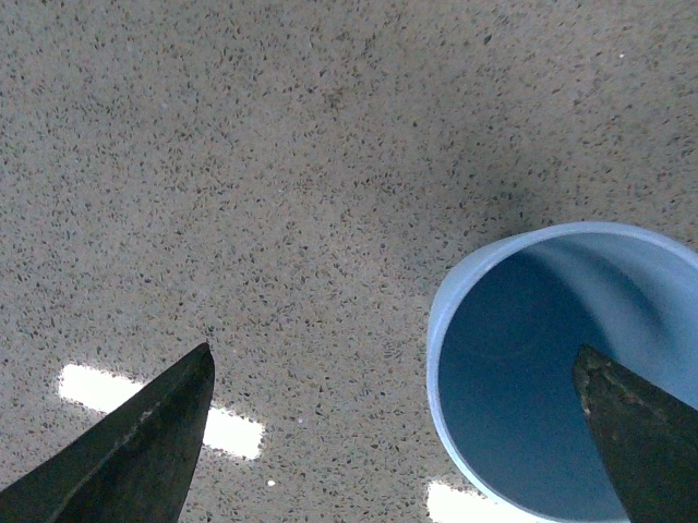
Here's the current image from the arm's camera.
point column 651, row 284 camera range (cm)	13
point column 368, row 63 depth estimate (cm)	21
viewer distance to point column 430, row 57 (cm)	21
